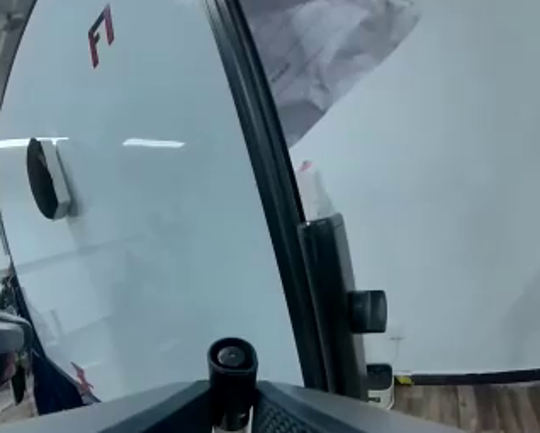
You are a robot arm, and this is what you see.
Query: How far from the camera would you say pixel (x=253, y=72) is? (Unit: cm) Round it.
Result: 15
Query: Please compute the straight-line distance between the marker at (x=228, y=428) and pixel (x=155, y=141). (Unit: cm) Round it.
Result: 21
Query: Checking: how far is pixel (x=155, y=141) from my camera right now? (Unit: cm) Round it.
Result: 20
Query: Which one is deeper in the image, pixel (x=136, y=163) or the marker at (x=228, y=428)?
Result: pixel (x=136, y=163)
Query: Determine whether pixel (x=306, y=123) or pixel (x=371, y=296) is closer to the camera.
Result: pixel (x=371, y=296)
Query: Report the depth value at pixel (x=60, y=194). (Unit: cm) Round it.
Result: 28
